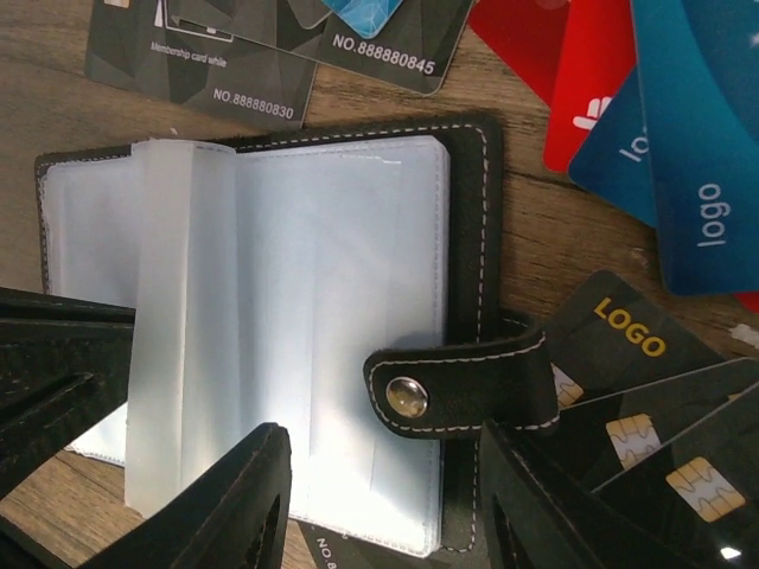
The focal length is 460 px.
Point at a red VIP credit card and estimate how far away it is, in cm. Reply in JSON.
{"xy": [523, 30], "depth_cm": 9.7}
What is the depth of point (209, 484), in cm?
6.7
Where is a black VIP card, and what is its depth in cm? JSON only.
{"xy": [146, 52], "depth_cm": 13.8}
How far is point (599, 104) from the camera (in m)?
0.09
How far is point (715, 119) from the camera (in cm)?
8.4
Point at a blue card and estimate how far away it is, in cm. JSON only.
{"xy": [696, 44], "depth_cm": 8.4}
